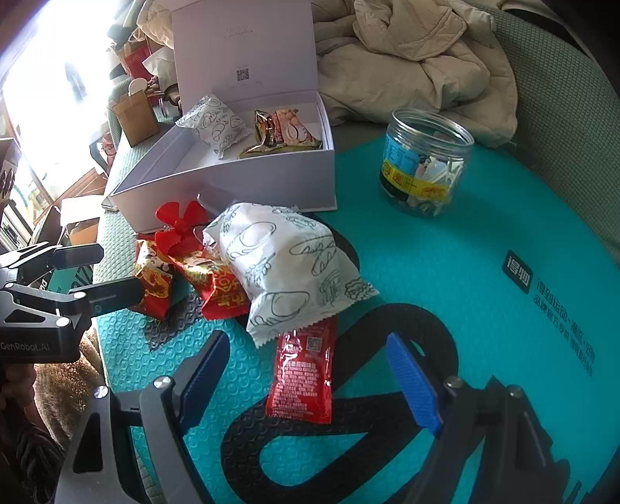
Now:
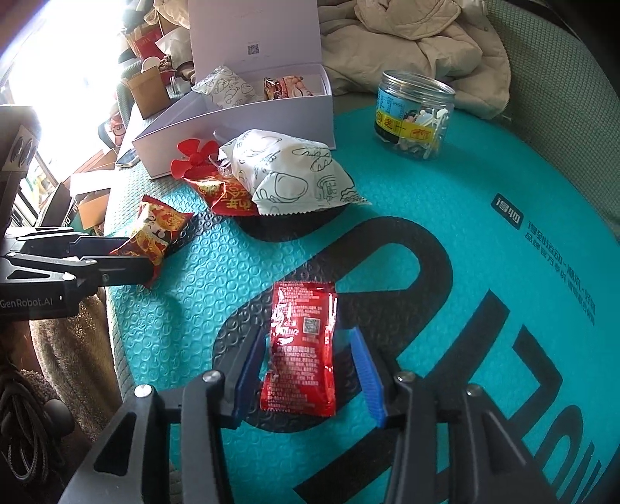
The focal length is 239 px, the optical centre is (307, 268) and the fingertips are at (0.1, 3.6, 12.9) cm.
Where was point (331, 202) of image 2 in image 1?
[335, 304]
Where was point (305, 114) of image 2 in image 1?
[302, 172]
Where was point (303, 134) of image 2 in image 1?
[300, 197]
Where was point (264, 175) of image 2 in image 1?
[258, 292]
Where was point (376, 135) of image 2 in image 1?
[381, 187]
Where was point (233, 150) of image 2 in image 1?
[220, 233]
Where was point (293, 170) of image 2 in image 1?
[292, 282]
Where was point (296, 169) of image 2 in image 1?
[295, 277]
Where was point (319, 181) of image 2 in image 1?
[322, 285]
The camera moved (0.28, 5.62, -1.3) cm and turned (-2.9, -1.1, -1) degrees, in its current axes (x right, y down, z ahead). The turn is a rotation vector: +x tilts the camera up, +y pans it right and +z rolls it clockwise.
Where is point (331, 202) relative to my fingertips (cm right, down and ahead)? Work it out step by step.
Match in image 1: (335, 304)
Lens distortion: small
Without the rotation = (335, 304) rotated by (2.9, 1.1, 1) degrees = (339, 292)
Disparity in y = 292 - 202 = 90 px
Pixels from centre = 292 - 268 = 24 px
Depth = (focal length · move down - pixels from centre · move ahead) / disparity = (239 · 5.62 - 24 · (-1.3)) / 90 = (1343.18 - (-31.2)) / 90 = 1374.38 / 90 = 15.3 cm
Right of the camera = (x - centre x) · depth / focal length = (331 - 307) · 15.3 / 239 = 1.5 cm
Down from the camera = (y - centre y) · depth / focal length = (202 - 268) · 15.3 / 239 = -4.2 cm
From the fingertips = (right, down, depth) - fingertips = (1.5, -4.2, 15.3) - (0.1, 3.6, 12.9) = (1.4, -7.8, 2.4) cm
Would closing now pinch that exact spot? no
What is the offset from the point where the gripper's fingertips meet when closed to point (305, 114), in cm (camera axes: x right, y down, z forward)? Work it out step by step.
Match in image 1: (302, 172)
Lens distortion: too large to triangulate
Depth by eye ≈ 18.3 cm
Right of the camera ≈ -0.2 cm
Down from the camera ≈ -13.9 cm
From the fingertips = (right, down, depth) - fingertips = (-0.2, -13.9, 18.3) - (0.1, 3.6, 12.9) = (-0.3, -17.5, 5.4) cm
Would closing now pinch that exact spot? no
